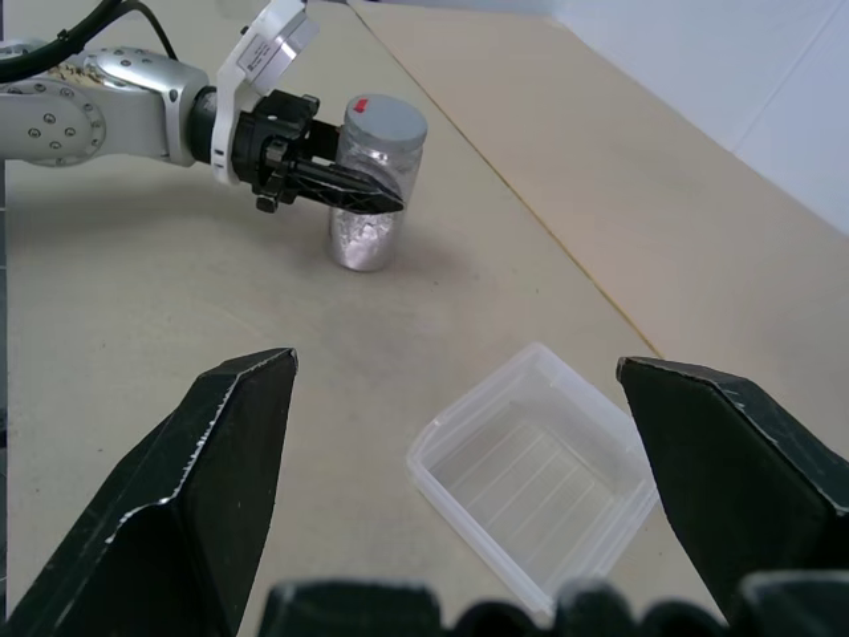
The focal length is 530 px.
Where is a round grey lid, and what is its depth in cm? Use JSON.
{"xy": [388, 125], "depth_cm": 30.7}
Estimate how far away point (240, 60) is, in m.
0.282
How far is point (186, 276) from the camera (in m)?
0.335
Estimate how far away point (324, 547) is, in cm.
24.4
